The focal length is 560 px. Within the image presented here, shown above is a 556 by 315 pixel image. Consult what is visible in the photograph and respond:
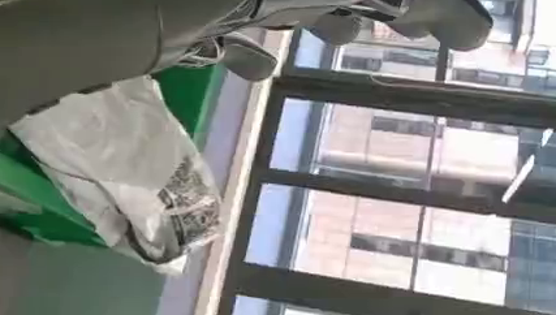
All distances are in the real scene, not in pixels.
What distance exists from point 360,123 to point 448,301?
745 mm

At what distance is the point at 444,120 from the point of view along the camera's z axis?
204.3 cm

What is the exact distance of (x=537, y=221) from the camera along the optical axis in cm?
181.9

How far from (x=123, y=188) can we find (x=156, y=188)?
2.1 centimetres

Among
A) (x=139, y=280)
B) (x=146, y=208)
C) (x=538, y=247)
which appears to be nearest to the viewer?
(x=146, y=208)

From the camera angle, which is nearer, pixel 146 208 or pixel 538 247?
pixel 146 208

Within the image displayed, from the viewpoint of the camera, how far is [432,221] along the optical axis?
6.375ft

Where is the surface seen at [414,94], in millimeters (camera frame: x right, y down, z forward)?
(522, -240, 2081)

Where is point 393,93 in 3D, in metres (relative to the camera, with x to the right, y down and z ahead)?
(0.448, -0.247, 2.113)

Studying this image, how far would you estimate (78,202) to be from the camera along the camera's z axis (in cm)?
35.5

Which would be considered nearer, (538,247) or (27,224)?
(27,224)

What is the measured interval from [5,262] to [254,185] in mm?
1718

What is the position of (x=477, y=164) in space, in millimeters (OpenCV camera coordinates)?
(728, 25, 1963)

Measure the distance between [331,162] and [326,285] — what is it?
1.530ft

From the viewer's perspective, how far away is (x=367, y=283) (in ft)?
6.435

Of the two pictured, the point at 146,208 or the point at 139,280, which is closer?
the point at 146,208

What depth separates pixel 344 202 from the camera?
2.070 metres

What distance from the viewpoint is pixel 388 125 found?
211.2 centimetres

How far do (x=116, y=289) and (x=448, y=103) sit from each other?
1.660 metres

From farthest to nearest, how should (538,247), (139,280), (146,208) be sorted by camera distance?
(538,247) → (139,280) → (146,208)

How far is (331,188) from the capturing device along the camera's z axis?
6.863 ft

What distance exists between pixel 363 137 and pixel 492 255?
0.649 metres

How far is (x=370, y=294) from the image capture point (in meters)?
1.937
